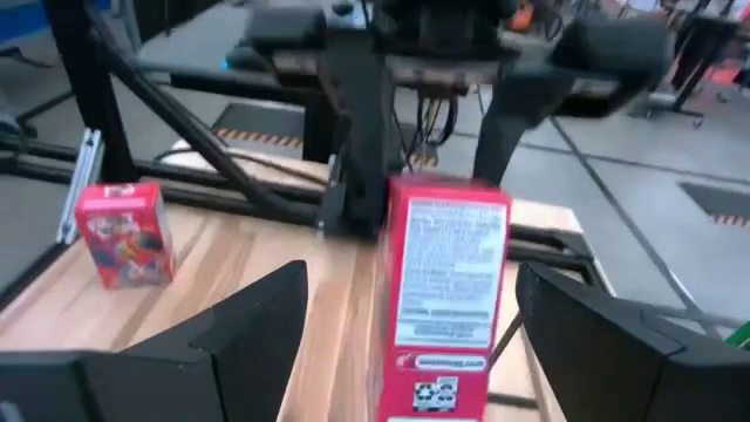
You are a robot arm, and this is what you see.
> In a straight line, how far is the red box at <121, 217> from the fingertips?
39.3 cm.
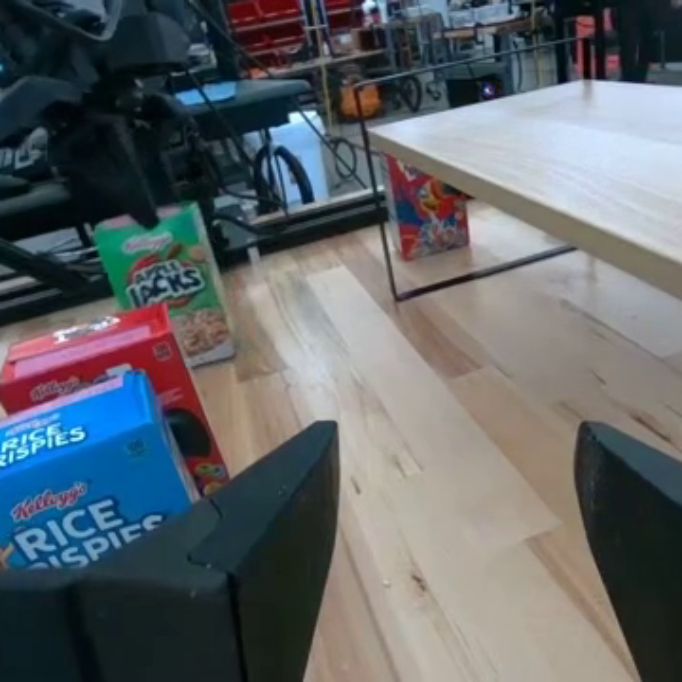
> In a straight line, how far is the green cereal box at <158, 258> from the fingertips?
41.2 cm.
